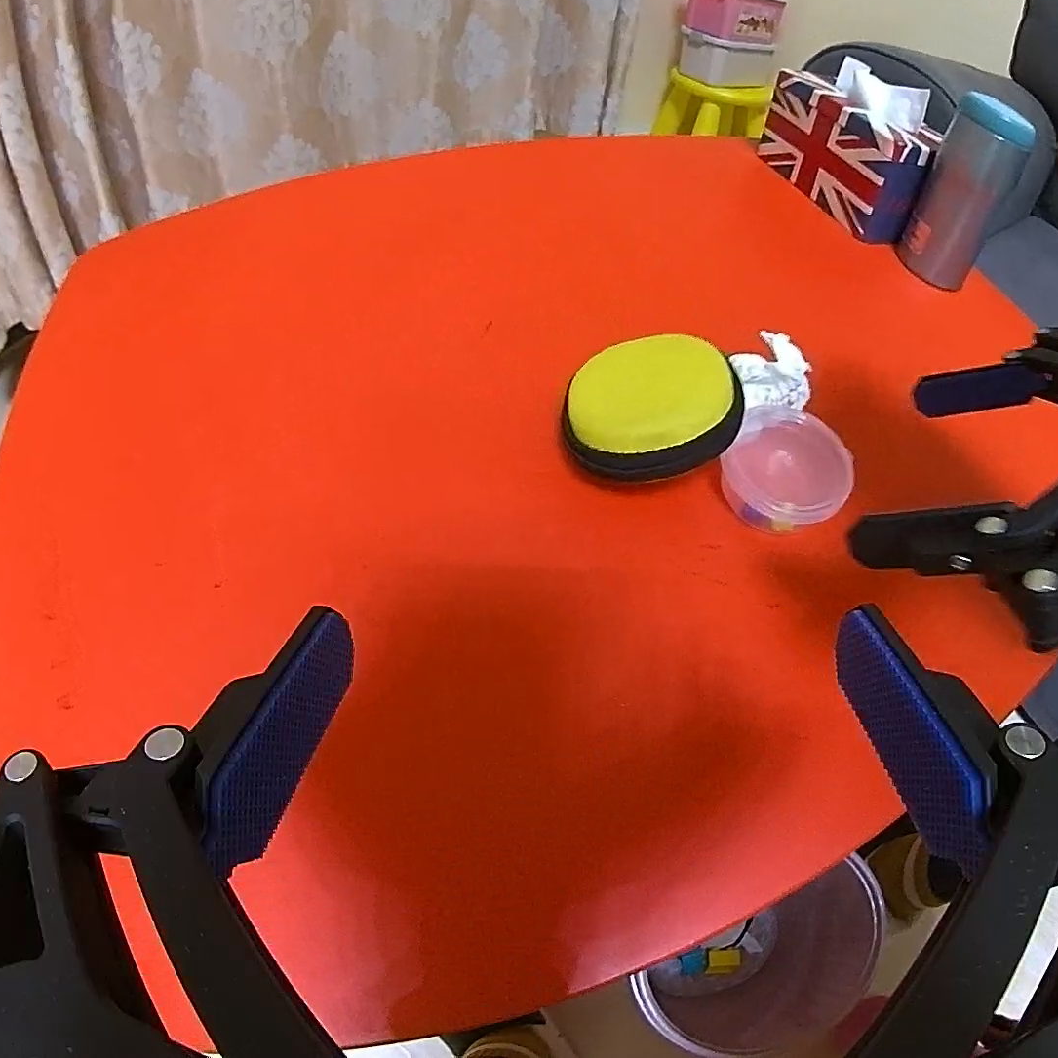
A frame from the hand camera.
Which side, left or right, should the arm veer to deliberately nudge the blue cap at (986, 109)?
right
If I push the white tissue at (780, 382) from its right side, will it move away from the centre or toward the centre of the photo?
toward the centre
Dragging the white tissue to the right in the image: toward the centre or away from the centre?
away from the centre
